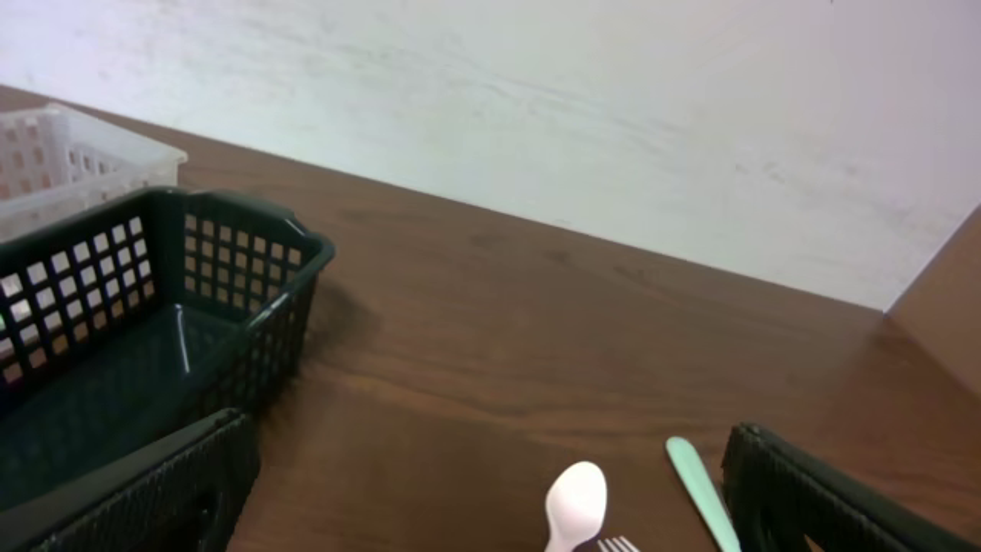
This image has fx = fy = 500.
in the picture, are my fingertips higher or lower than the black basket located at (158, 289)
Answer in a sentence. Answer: In the picture, the fingertips appear lower than the black basket located at (158, 289).
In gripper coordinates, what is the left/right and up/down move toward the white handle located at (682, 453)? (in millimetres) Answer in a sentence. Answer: The alignment correction needed for the white handle located at (682, 453) in the gripper's frame is 134 mm right and 182 mm down.
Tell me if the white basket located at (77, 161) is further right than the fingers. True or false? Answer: false
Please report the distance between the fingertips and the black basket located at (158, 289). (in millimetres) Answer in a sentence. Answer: The gap from the gripper tips to the black basket located at (158, 289) is around 326 mm.
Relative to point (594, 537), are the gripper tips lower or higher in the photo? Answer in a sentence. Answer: In the photo, the gripper tips appear higher than point (594, 537).
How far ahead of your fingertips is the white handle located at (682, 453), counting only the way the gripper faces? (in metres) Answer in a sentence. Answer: Along the tool axis, the white handle located at (682, 453) sits beyond the tool tip by 0.187 m.
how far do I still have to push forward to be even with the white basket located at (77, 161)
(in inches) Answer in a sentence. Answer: Looking down the gripper's axis, the fingertips are behind the white basket located at (77, 161) by 11.0 in.
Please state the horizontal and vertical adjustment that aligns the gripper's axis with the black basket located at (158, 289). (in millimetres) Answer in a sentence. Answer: In gripper coordinates, pointing the fingers straight at the black basket located at (158, 289) calls for a shift of 223 mm left and 77 mm down.
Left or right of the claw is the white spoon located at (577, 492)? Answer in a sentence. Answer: To grasp the white spoon located at (577, 492), the jaws have to slide right.
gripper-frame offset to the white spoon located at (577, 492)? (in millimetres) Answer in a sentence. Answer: In gripper coordinates, the offset from the fingertips to the white spoon located at (577, 492) is 52 mm right, 162 mm down and 136 mm forward.
